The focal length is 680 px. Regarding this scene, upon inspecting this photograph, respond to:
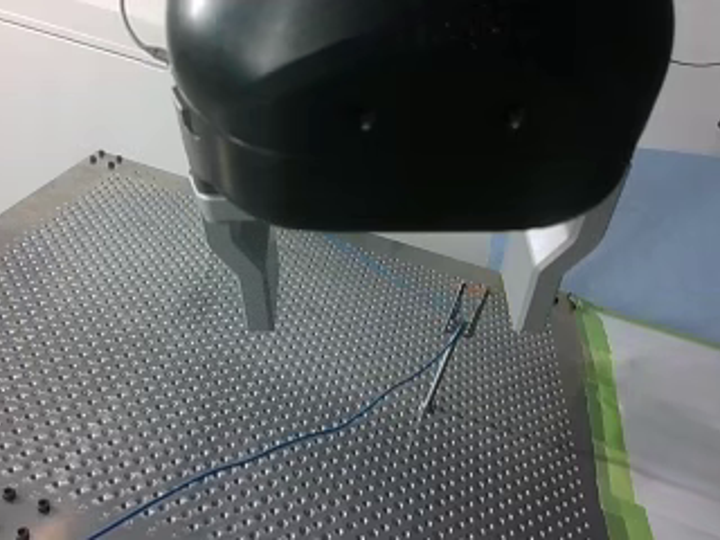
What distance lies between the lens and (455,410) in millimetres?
787

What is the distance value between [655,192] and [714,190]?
0.373 ft

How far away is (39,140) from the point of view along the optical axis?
166.0 cm

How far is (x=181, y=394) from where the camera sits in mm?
692

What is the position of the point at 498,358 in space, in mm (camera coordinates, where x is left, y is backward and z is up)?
(-182, -904, -117)

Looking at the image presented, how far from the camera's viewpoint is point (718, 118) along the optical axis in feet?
5.178

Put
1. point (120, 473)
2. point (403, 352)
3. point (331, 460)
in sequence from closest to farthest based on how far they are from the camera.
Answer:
point (120, 473), point (331, 460), point (403, 352)

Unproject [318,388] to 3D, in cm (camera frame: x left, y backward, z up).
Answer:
(4.6, -75.6, -13.2)

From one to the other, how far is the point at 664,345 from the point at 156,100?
117.0cm

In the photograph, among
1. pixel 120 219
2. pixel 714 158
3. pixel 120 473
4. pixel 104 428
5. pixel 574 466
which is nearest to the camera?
pixel 120 473

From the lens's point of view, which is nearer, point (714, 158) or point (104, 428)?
point (104, 428)

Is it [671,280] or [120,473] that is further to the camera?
[671,280]

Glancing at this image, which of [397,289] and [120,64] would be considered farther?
[120,64]

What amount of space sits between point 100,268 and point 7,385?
0.233m

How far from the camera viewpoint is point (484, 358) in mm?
896

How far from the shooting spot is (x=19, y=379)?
65.2 centimetres

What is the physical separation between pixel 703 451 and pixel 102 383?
2.378 ft

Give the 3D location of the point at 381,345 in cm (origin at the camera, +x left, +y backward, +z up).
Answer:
(-2.7, -86.1, -9.5)

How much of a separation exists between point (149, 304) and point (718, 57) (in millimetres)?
1344

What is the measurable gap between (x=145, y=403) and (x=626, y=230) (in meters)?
1.027

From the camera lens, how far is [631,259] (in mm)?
1314

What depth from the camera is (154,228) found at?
96.1cm

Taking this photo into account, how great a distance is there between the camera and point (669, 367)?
101.3 cm
